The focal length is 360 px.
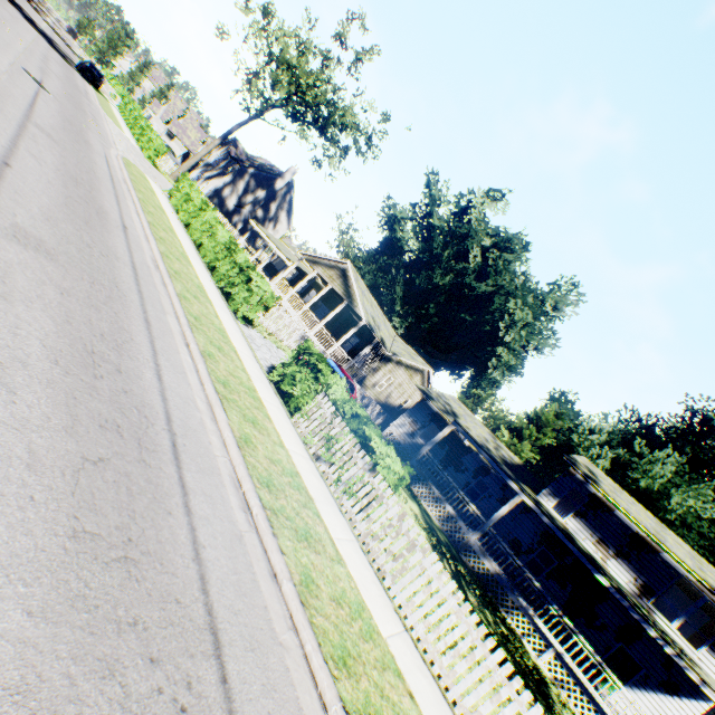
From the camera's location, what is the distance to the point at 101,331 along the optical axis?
5441 mm

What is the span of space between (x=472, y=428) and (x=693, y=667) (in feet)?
50.8

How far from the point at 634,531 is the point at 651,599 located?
10.1 ft

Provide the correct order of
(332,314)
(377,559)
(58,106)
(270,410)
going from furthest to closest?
(332,314) > (58,106) > (270,410) > (377,559)

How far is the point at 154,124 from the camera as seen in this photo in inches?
2638

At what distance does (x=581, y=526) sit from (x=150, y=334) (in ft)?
77.8

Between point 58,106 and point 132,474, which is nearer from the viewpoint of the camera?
point 132,474

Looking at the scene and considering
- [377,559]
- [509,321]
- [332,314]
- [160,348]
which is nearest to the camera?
[160,348]

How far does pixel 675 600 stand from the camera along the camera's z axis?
20922 mm

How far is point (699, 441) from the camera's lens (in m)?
38.7

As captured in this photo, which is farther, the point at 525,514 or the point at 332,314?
the point at 332,314

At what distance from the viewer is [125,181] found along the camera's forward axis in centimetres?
1538

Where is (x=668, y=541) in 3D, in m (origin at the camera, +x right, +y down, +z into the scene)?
(16.64, 9.83, 19.12)

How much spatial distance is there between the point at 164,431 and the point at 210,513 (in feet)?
4.33

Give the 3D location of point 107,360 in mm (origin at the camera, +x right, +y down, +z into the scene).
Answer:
(-3530, 39, 5055)

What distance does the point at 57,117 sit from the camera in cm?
1321

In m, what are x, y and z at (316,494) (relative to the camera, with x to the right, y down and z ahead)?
(-0.87, 2.93, 7.65)

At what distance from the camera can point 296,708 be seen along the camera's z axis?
3537 millimetres

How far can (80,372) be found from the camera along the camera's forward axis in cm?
441

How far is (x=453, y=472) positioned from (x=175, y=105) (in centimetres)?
8830

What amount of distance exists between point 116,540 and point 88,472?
0.74 m

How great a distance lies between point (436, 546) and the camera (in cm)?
1415

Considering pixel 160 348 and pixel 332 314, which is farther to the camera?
pixel 332 314
